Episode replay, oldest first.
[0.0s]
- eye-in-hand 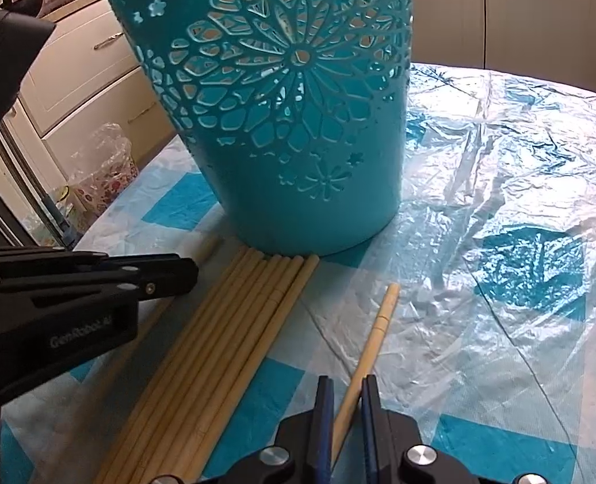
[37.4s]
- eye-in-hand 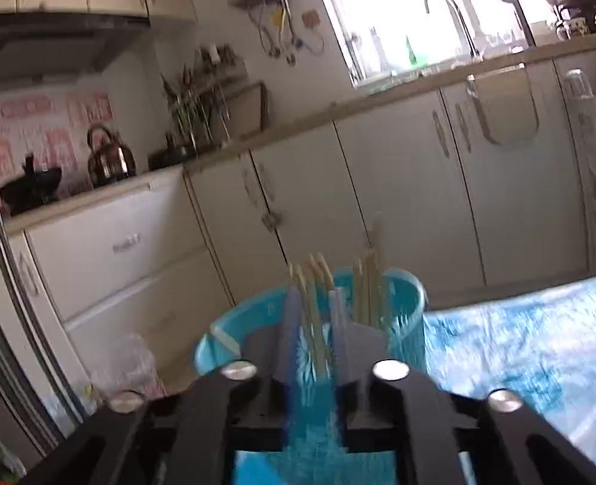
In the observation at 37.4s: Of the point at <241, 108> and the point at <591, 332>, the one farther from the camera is the point at <241, 108>.
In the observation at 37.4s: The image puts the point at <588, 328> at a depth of two hundred eighty-one millimetres.
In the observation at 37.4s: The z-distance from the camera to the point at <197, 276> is one thousand five hundred fifty-six millimetres.
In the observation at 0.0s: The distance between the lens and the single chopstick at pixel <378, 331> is one hundred thirty-seven millimetres.
